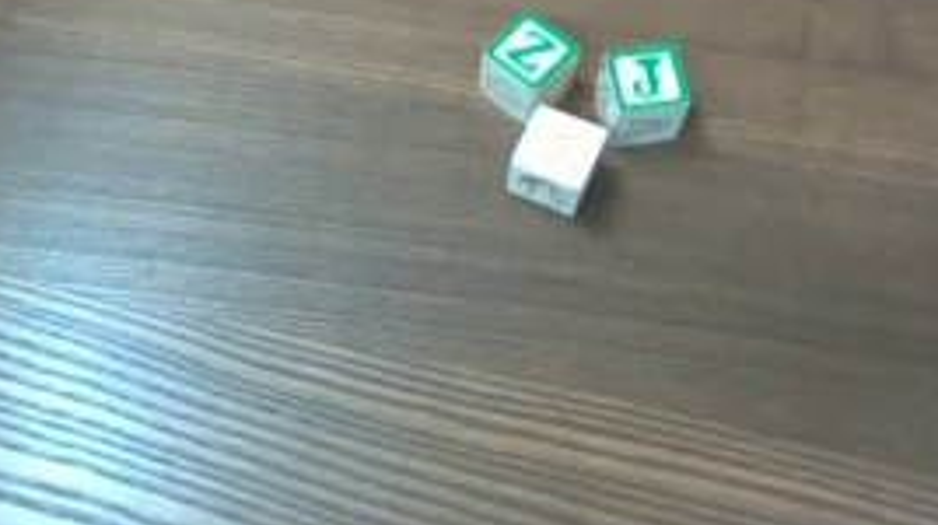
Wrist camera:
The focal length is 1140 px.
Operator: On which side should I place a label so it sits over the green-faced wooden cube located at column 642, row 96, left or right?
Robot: right
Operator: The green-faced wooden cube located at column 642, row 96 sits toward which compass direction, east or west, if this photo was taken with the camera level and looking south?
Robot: west
